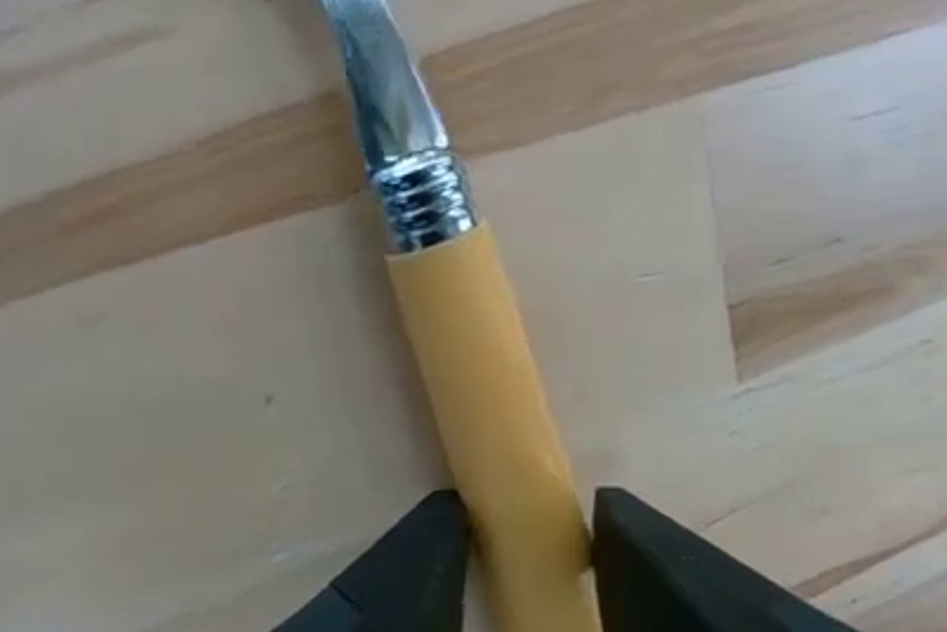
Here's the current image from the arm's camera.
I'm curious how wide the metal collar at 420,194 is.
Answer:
about 1.0 centimeters
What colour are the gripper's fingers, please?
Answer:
Black or very dark grey.
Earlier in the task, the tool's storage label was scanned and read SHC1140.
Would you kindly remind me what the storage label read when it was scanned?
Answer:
The storage label read SHC1140.
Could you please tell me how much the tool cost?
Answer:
I'm sorry, but I can't tell the tool's price from a photo.
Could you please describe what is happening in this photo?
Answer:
A tool with a smooth handle and a shiny, ribbed metal section lies over a wooden surface, with its far end out of view. Two gripper fingers reach in from the bottom edge, one on each side of the handle.
